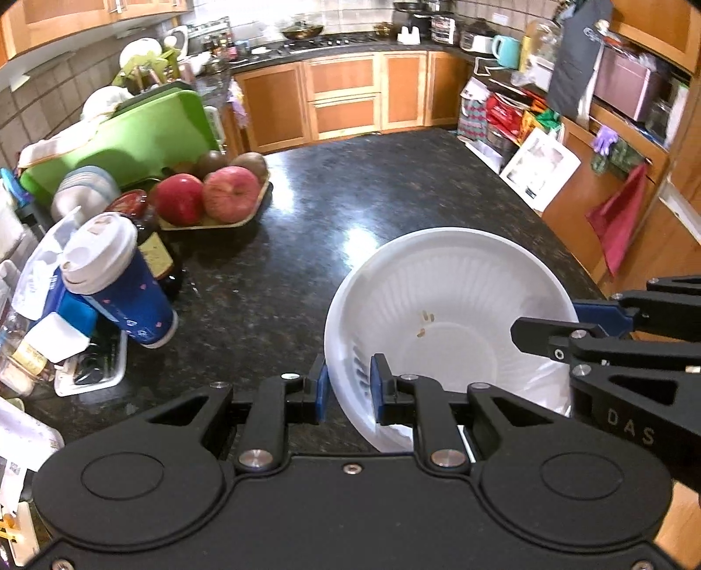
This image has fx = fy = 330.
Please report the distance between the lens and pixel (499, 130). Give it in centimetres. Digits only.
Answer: 187.0
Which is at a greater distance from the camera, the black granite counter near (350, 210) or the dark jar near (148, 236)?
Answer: black granite counter
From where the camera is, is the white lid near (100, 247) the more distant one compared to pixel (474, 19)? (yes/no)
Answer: no
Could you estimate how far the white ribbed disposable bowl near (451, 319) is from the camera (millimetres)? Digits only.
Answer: 193
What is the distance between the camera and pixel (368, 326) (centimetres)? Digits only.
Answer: 17.0
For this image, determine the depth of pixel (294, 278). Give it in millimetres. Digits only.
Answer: 382
